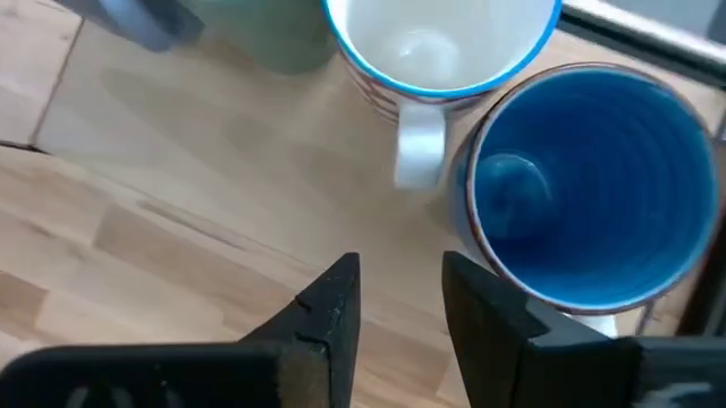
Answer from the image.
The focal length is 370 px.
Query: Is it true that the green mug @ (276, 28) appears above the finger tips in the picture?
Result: Yes
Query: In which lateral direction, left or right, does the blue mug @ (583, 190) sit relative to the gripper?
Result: Right
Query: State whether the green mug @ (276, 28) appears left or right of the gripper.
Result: Left
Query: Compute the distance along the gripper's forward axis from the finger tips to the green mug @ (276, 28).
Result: ~9.1 centimeters
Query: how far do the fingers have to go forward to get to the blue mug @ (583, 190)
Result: ~8.7 centimeters
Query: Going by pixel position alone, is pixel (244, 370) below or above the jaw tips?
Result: Below
